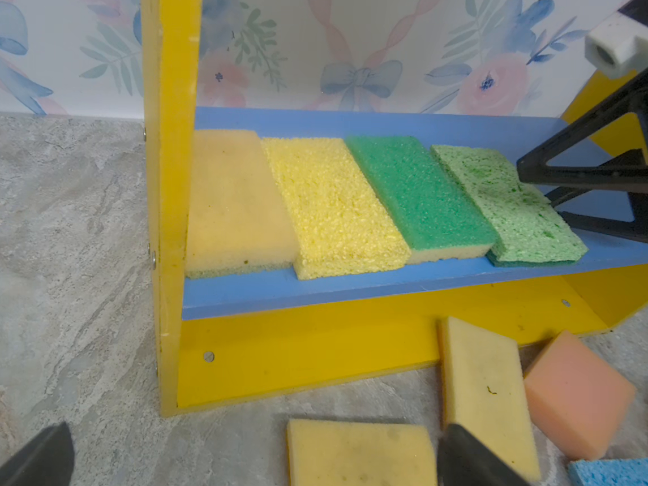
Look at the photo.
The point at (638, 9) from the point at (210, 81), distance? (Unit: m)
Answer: I'd say 0.475 m.
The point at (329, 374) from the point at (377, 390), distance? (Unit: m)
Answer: I'd say 0.051 m.
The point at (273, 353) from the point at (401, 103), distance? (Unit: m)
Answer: I'd say 0.531 m.
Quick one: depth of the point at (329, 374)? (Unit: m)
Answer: It's about 0.349 m away.
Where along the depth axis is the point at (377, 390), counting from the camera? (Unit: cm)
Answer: Depth: 36.9 cm.
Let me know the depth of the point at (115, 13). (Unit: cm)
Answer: Depth: 45.0 cm.
